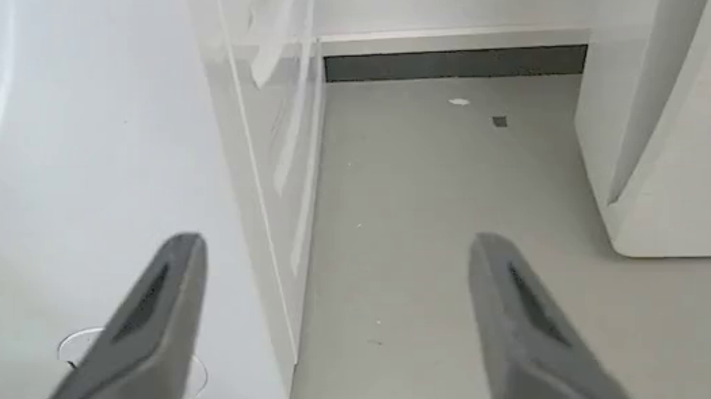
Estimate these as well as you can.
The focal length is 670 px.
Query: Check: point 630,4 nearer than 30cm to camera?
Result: nope
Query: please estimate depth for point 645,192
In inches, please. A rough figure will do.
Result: ~23in
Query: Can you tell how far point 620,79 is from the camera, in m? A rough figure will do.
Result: ~0.60m
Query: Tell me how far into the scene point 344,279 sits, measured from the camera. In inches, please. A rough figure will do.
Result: ~27in
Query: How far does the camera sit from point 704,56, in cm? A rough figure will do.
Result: ~49cm
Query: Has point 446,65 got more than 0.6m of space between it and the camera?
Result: yep
